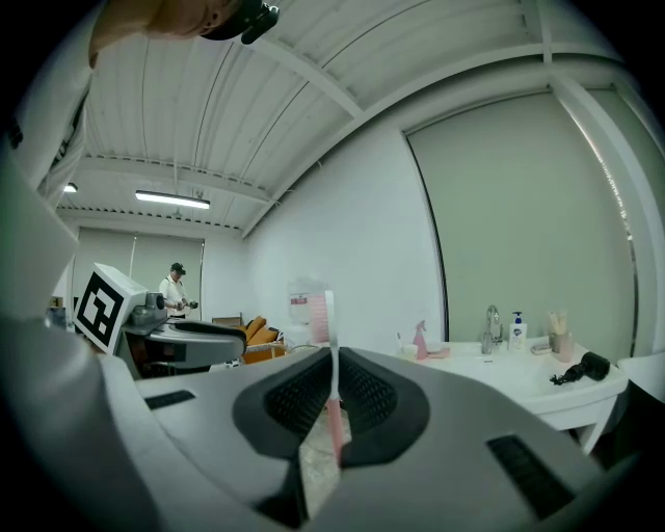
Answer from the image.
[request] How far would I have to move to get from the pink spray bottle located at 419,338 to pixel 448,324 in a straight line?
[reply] approx. 0.30 m
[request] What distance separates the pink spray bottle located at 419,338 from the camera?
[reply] approx. 0.74 m
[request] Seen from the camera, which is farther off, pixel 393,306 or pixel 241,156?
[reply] pixel 241,156
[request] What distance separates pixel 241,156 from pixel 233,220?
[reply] approx. 2.20 m
